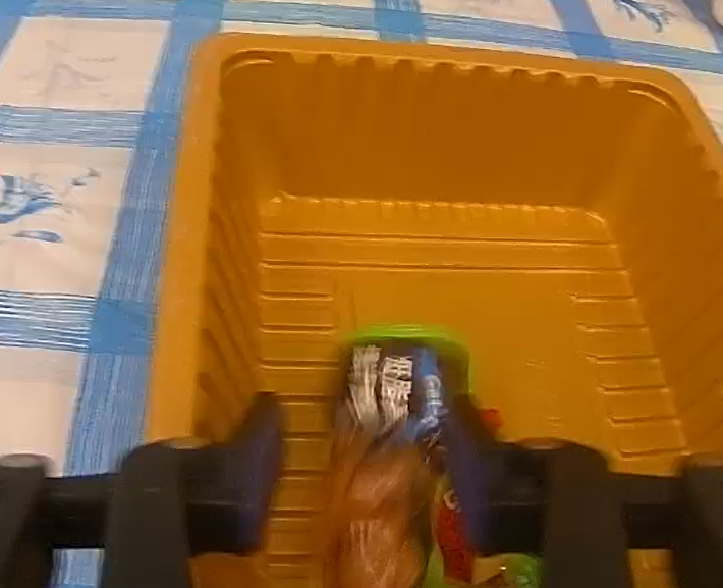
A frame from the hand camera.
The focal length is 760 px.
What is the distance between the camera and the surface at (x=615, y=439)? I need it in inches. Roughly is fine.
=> approx. 11 in
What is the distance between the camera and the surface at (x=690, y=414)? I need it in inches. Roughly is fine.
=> approx. 11 in
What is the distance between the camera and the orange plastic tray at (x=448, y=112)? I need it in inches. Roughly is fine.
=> approx. 12 in
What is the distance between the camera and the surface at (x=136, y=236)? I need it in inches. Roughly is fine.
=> approx. 12 in
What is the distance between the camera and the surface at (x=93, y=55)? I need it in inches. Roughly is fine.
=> approx. 15 in
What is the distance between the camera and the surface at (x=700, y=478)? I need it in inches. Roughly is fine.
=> approx. 4 in
